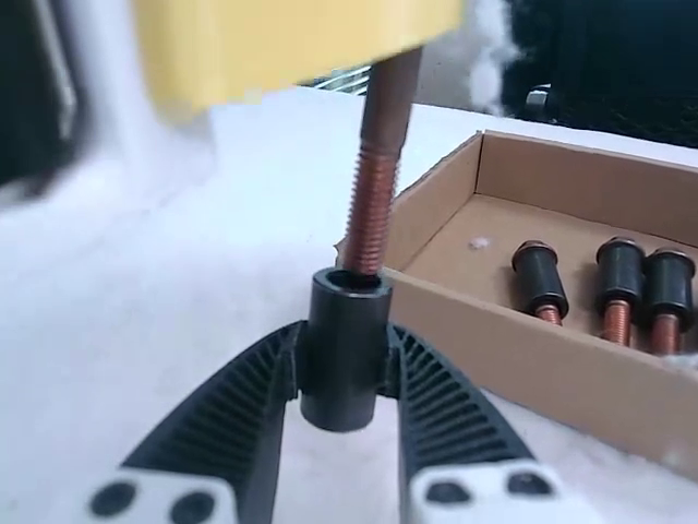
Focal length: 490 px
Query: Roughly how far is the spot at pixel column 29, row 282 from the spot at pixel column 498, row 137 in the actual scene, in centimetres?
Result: 27.6 cm.
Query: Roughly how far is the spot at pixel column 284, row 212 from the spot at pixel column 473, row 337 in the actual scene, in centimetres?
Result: 18.7 cm.
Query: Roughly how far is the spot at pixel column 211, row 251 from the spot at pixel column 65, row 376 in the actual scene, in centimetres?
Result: 10.4 cm.
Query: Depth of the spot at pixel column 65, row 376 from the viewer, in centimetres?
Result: 21.6 cm.
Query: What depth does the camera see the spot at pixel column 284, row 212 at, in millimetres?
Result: 329 mm.
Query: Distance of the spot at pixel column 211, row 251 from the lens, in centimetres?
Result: 29.4 cm.
